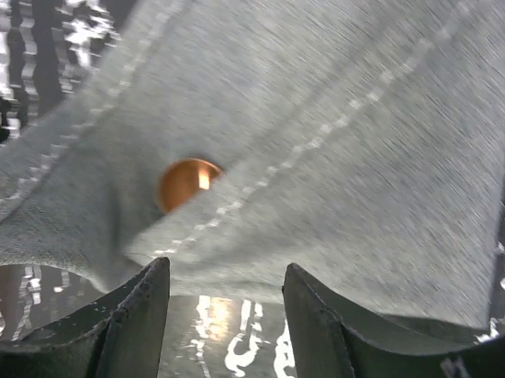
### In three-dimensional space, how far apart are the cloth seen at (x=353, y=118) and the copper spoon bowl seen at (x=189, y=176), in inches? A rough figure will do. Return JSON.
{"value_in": 5}

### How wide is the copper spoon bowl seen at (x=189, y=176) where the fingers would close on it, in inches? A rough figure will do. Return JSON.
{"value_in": 1}

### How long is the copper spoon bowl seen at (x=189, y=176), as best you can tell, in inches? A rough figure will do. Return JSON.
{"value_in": 2}

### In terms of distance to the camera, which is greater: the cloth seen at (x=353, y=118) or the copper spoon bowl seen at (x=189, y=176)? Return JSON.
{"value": "copper spoon bowl"}

